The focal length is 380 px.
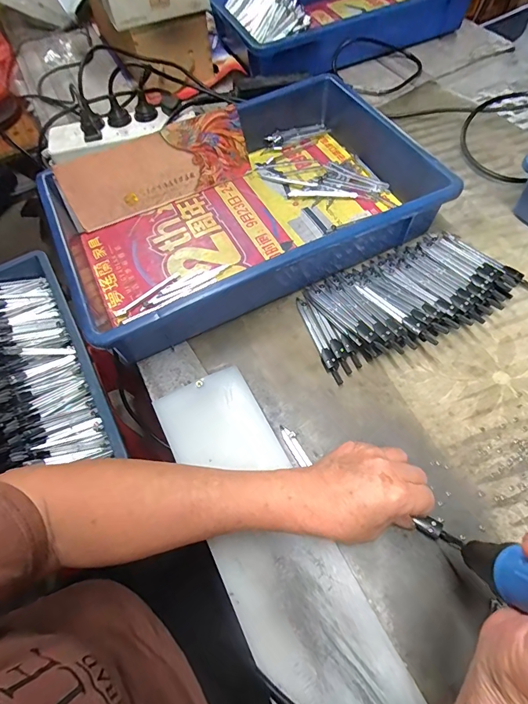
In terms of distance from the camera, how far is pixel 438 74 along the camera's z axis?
631 millimetres

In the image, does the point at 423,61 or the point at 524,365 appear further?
the point at 423,61

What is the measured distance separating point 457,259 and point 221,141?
333mm

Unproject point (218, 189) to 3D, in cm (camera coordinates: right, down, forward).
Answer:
(-6.3, -22.5, 53.2)

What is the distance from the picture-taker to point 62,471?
0.280m

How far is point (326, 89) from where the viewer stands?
0.533 meters

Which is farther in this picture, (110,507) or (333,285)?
(333,285)

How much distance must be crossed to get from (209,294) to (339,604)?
28.0cm

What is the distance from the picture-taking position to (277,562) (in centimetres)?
30.8

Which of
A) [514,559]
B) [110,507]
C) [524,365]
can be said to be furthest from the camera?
[524,365]

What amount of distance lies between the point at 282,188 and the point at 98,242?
0.253 metres

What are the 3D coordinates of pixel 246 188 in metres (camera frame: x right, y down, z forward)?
(-0.025, -0.229, 0.536)

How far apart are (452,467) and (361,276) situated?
8.79 inches

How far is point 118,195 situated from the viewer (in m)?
0.492

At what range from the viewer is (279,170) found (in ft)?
1.776

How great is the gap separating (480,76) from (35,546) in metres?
0.845

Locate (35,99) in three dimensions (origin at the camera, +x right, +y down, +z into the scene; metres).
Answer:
(-0.387, -0.427, 0.648)

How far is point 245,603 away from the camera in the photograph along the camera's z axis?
297 millimetres

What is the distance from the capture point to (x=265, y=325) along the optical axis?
1.417 ft

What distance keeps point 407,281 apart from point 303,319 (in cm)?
12.3

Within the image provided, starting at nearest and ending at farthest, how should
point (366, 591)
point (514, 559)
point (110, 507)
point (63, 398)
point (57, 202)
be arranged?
point (514, 559) → point (110, 507) → point (366, 591) → point (57, 202) → point (63, 398)

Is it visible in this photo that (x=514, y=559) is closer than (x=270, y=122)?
Yes

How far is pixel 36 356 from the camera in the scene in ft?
1.817
